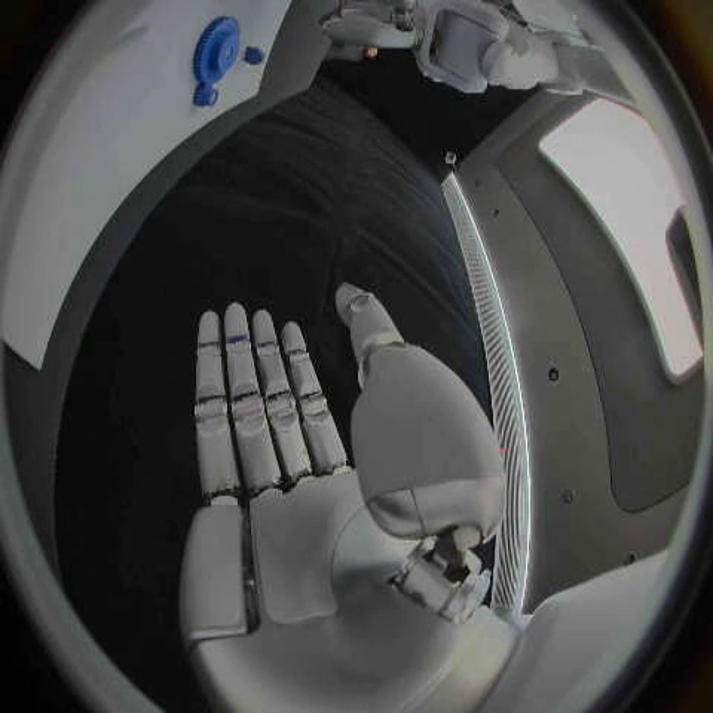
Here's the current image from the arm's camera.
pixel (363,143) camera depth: 138 centimeters
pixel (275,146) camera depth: 82 centimeters
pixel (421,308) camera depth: 105 centimeters
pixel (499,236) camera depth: 144 centimeters
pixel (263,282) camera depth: 61 centimeters
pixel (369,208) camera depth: 107 centimeters
